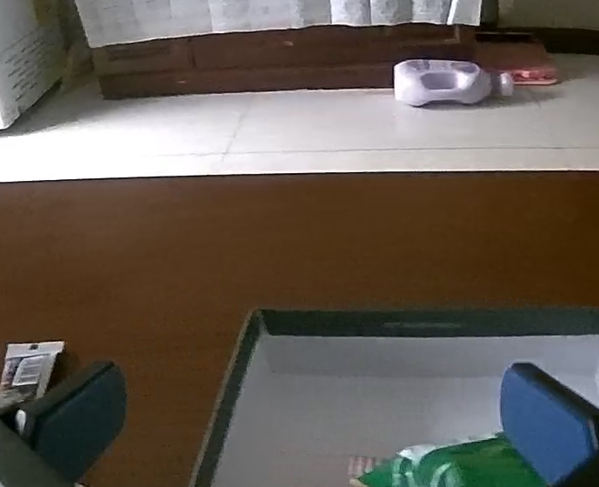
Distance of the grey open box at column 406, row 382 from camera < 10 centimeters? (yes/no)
no
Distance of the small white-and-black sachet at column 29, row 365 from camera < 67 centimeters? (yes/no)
yes
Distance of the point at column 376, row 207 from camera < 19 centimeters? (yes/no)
no
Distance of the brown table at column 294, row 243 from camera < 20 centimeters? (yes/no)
no
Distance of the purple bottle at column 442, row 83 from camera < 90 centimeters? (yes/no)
no
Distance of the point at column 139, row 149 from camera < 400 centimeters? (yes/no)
yes
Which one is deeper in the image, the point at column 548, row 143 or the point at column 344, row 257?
the point at column 548, row 143
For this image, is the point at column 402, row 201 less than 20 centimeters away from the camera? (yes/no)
no
